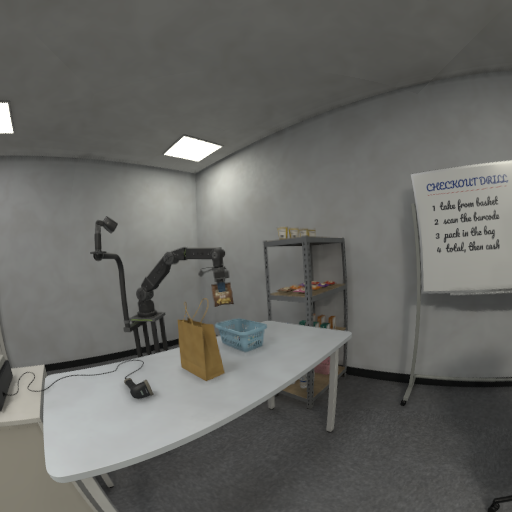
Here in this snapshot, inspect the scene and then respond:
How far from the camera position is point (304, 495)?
0.766 meters

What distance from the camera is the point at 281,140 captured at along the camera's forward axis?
2.530 metres

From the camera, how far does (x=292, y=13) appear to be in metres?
0.912

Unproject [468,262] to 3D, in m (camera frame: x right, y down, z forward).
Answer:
(1.475, 0.045, 1.201)

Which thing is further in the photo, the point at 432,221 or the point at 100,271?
the point at 100,271

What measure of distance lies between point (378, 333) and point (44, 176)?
4.113 m

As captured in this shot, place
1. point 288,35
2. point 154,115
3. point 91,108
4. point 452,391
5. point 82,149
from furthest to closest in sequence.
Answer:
point 82,149
point 154,115
point 91,108
point 452,391
point 288,35

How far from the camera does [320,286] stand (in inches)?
79.70

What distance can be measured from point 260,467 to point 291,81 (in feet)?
9.200

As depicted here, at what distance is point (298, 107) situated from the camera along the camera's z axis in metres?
2.054

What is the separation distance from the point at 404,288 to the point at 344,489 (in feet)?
5.145

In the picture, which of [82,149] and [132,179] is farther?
[132,179]

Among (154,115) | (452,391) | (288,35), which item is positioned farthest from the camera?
(154,115)

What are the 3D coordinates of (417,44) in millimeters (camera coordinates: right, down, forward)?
(1180, -1546, 963)

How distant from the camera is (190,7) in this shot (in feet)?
2.657

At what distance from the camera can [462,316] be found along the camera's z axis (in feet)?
4.498

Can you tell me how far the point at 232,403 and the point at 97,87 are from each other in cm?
230.9

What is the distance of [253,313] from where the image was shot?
2.943 meters

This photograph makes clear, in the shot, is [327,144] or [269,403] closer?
[269,403]

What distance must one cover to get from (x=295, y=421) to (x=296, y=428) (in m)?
0.086

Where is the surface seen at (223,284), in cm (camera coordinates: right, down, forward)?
(-16.6, 14.6, 121.3)

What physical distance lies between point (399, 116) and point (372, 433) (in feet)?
8.299

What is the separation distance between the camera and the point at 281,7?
0.865 meters
